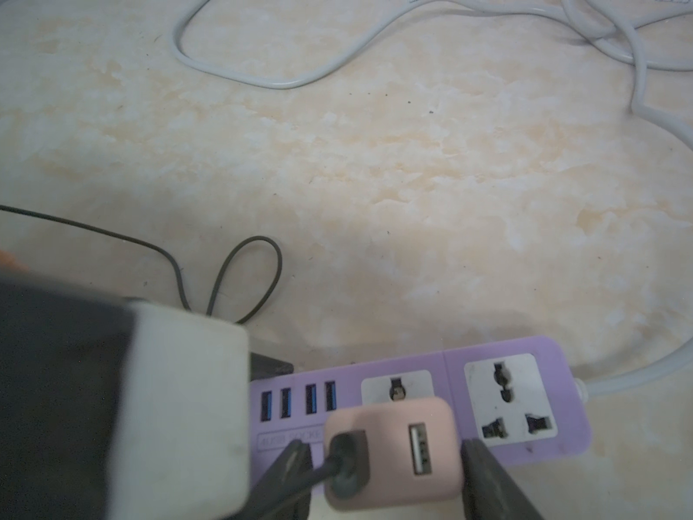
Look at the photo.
Pulled directly away from the camera, would the power strip at (508, 388) lead the way ahead of the pale pink plug adapter at (416, 468)?
Answer:
Yes
Suppose a sound pulse were emitted from the camera. Which would it hit later, the pale pink plug adapter at (416, 468) or the power strip at (508, 388)?
Answer:
The power strip
Annotating this image, I draw a line starting at the gripper and ending at the power strip at (508, 388). Does it head left or right?
Answer:
Right
